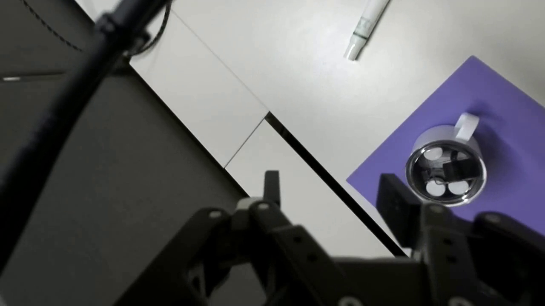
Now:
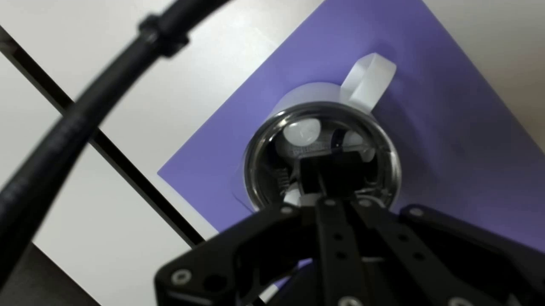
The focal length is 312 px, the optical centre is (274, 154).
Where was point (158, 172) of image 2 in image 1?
[346, 180]
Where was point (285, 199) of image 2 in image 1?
[427, 186]
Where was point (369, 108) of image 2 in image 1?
[467, 140]
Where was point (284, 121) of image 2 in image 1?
[423, 150]
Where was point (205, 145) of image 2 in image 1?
[374, 163]
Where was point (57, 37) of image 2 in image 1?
[296, 114]
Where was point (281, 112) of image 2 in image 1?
[422, 146]
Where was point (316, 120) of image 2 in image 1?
[440, 148]
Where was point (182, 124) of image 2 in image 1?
[360, 152]
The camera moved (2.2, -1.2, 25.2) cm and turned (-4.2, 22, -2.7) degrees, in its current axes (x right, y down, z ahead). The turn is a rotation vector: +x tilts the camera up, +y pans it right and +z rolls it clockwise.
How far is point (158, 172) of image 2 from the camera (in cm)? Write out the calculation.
Same point in image 1: (346, 180)
Lens distortion: small
Without the rotation = (346, 180) rotated by (4.2, -22, 2.7) degrees = (224, 157)
Disparity in x = 224 - 158 = 66 px
Pixels from centre = 224 - 274 = -50 px
Depth = (focal length × move right - pixels from centre × move ahead) / disparity = (312 × 2.2 - (-50) × 25.2) / 66 = (686.4 - (-1260)) / 66 = 1946.4 / 66 = 29.5 cm
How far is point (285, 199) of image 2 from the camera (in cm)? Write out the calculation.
Same point in image 1: (427, 186)
Lens distortion: small
Without the rotation = (427, 186) rotated by (4.2, -22, 2.7) degrees = (295, 164)
Disparity in y = 164 - 199 = -35 px
Pixels from centre = 164 - 154 = 10 px
Depth = (focal length × move down - pixels from centre × move ahead) / disparity = (312 × (-1.2) - 10 × 25.2) / (-35) = (-374.4 - 252) / (-35) = -626.4 / (-35) = 17.9 cm
